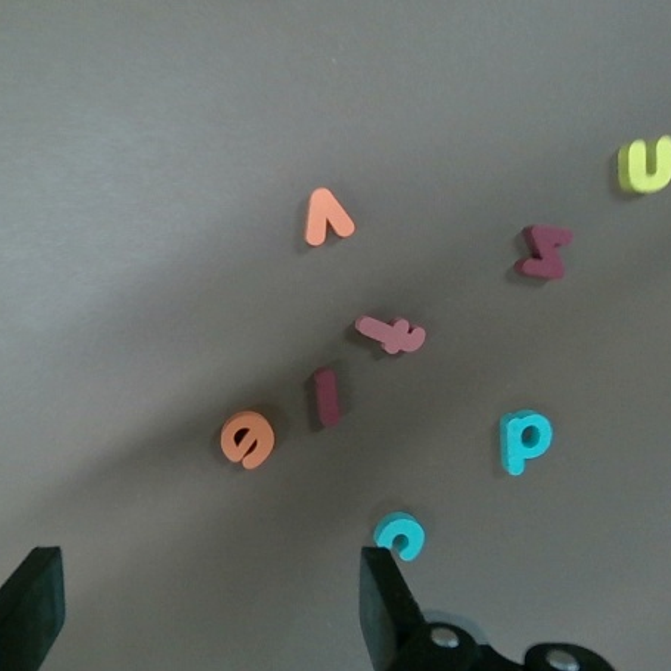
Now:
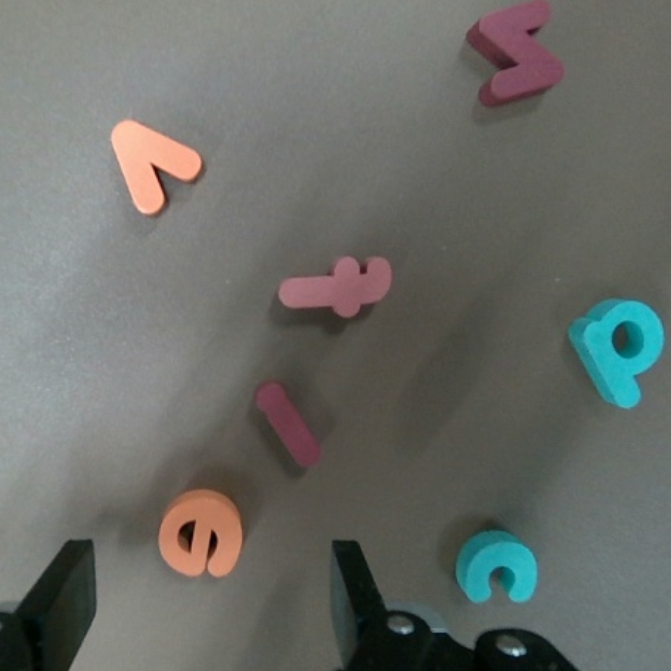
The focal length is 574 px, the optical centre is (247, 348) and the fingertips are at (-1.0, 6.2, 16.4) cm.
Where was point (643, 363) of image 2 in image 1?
[532, 453]
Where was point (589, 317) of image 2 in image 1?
[515, 415]
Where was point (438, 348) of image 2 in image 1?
[428, 394]
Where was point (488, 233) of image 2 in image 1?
[484, 343]
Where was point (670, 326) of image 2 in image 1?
[556, 439]
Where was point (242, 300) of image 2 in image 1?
[333, 316]
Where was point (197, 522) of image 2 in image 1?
[250, 430]
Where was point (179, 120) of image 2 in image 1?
[351, 201]
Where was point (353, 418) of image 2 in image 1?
[362, 412]
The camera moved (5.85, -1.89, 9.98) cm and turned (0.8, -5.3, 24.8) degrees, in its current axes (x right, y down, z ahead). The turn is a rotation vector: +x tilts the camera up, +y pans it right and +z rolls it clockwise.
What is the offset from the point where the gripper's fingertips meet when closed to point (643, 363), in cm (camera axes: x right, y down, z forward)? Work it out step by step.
In image 1: (532, 453)
Lens distortion: small
Corrected for the turn = (532, 453) rotated by (-0.8, 5.3, -24.8) degrees = (622, 319)
Parallax in y = 319 - 363 = -44 px
Pixels from centre = 319 - 348 = -29 px
Depth = (focal length × move down - pixels from centre × move ahead) / parallax = (574 × (-1.89) - (-29) × 9.98) / (-44) = (-1084.86 - (-289.42)) / (-44) = -795.44 / (-44) = 18.1 cm
Right of the camera ≈ 12.7 cm
Down from the camera ≈ 0.5 cm
Offset = (right, down, depth) - fingertips = (12.7, 0.5, 18.1) - (-1.0, 6.2, 16.4) = (13.7, -5.7, 1.7) cm
Between the fingers? no
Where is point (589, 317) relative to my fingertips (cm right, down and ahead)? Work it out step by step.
In image 1: (515, 415)
Lens distortion: small
Corrected for the turn = (515, 415) rotated by (-0.8, 5.3, -24.8) degrees = (587, 290)
Parallax in y = 290 - 317 = -27 px
Pixels from centre = 290 - 348 = -58 px
Depth = (focal length × move down - pixels from centre × move ahead) / parallax = (574 × (-1.89) - (-58) × 9.98) / (-27) = (-1084.86 - (-578.84)) / (-27) = -506.02 / (-27) = 18.7 cm
Right of the camera = (x - centre x) × depth / focal length = (589 - 247) × 18.7 / 574 = 11.1 cm
Down from the camera = (y - centre y) × depth / focal length = (317 - 348) × 18.7 / 574 = -1.0 cm
Offset = (right, down, depth) - fingertips = (11.1, -1.0, 18.7) - (-1.0, 6.2, 16.4) = (12.1, -7.2, 2.3) cm
Between the fingers? no
